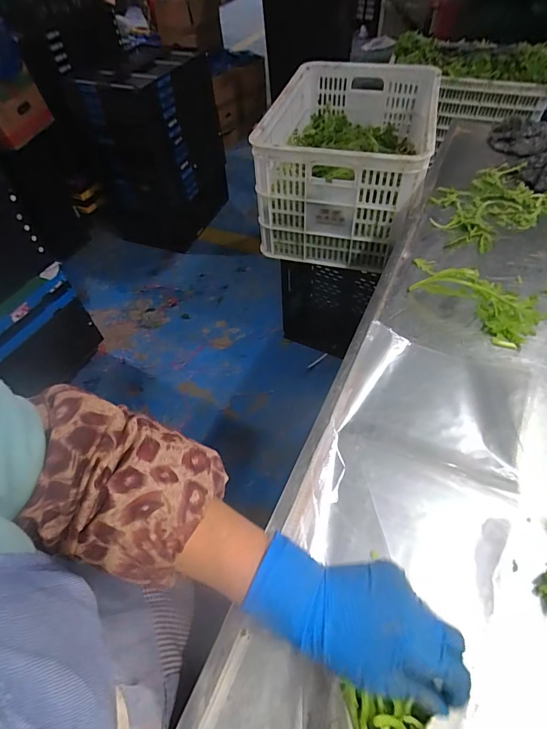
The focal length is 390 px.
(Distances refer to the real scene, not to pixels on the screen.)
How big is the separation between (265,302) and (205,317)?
0.928 ft

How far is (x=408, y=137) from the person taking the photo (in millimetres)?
1232

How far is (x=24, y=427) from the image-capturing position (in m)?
0.247

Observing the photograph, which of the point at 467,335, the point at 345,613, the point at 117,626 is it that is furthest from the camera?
the point at 467,335

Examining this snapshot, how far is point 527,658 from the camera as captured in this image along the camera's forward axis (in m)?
0.380

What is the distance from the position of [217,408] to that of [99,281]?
3.192 ft

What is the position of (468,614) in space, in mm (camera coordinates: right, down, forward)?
(200, 257, 402)

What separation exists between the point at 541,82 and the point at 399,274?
4.279ft

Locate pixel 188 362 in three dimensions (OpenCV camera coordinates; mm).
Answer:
(-365, -7, 1680)

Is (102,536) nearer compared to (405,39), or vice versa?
(102,536)

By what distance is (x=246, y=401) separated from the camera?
156.6 centimetres

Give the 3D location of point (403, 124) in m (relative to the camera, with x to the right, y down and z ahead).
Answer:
(0.429, -0.793, 1.293)

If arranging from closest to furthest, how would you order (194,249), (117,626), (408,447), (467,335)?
1. (117,626)
2. (408,447)
3. (467,335)
4. (194,249)

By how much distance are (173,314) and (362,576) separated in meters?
1.691

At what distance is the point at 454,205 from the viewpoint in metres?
0.831

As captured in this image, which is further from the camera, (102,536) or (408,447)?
(408,447)

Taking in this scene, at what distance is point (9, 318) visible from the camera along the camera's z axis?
3.978ft

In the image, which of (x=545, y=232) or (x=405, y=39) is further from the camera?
(x=405, y=39)

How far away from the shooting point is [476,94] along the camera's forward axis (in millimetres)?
1447

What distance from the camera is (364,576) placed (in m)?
0.281

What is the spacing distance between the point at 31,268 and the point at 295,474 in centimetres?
113.7

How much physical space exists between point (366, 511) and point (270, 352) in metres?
1.246

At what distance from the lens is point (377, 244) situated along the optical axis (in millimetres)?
1013
